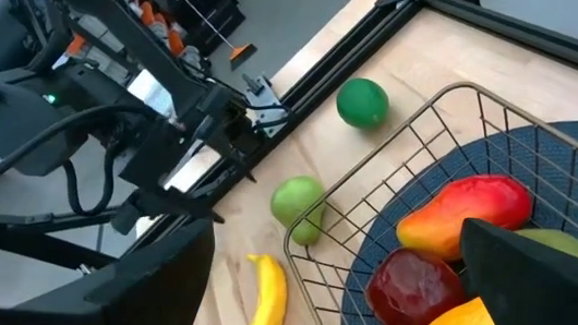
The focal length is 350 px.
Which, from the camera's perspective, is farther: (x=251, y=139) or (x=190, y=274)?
(x=251, y=139)

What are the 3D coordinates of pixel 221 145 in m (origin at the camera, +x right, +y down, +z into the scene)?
(-0.076, -0.019, 0.405)

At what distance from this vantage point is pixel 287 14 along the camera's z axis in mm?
2843

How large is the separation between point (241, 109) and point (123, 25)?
0.21 m

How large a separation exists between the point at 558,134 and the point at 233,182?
50.5 cm

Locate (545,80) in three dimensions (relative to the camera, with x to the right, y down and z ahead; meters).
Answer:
(0.282, -0.091, 0.376)

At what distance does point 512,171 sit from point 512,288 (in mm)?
320

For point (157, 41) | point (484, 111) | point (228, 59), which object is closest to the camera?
point (484, 111)

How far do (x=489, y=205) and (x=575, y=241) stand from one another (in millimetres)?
65

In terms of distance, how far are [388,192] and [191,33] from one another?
3485 mm

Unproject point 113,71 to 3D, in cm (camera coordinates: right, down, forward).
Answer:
(-117.0, -60.8, 240.9)

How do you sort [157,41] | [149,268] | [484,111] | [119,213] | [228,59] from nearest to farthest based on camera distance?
[149,268]
[119,213]
[484,111]
[157,41]
[228,59]

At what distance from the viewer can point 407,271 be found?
0.29m

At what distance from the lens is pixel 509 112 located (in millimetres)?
385

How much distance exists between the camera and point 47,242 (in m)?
0.59

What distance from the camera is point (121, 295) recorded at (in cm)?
6.3

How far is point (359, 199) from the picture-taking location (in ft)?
1.50

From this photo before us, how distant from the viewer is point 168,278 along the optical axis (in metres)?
0.08

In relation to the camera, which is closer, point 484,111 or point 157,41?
point 484,111

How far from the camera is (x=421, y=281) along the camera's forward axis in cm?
28.3

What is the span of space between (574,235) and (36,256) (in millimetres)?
734

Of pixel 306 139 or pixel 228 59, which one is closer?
pixel 306 139

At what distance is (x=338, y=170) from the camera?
1.656 feet
